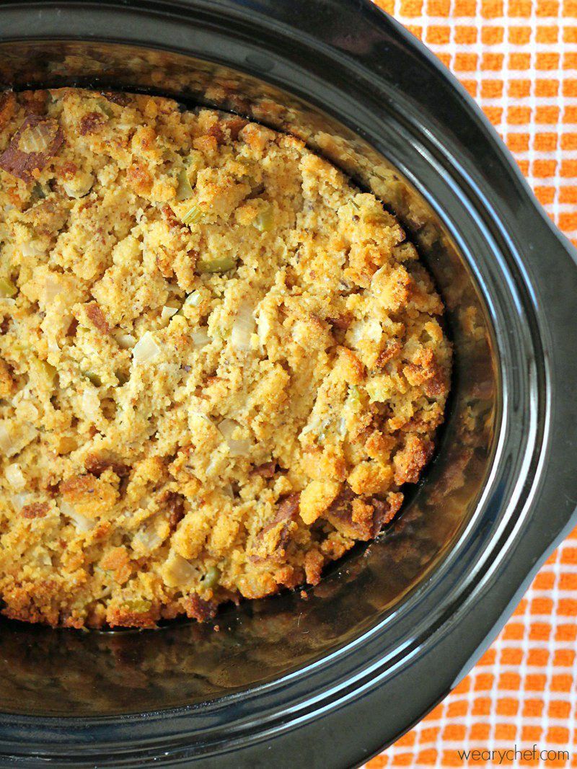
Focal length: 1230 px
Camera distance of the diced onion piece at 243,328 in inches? ~17.3 inches
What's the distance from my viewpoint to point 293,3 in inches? ~15.0 inches
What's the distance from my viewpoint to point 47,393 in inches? ~17.5 inches
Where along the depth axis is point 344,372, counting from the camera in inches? ~17.2 inches
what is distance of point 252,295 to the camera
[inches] ~17.4 inches
